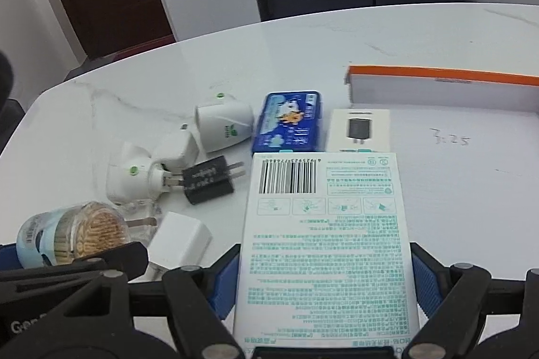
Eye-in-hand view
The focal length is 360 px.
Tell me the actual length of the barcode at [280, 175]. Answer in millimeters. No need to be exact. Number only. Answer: 23
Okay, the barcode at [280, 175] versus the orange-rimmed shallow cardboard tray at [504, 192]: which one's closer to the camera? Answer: barcode
